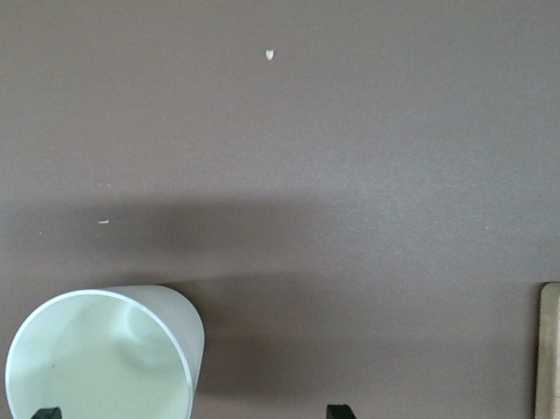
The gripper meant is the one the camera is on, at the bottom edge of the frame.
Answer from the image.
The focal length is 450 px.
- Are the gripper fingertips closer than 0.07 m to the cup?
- No.
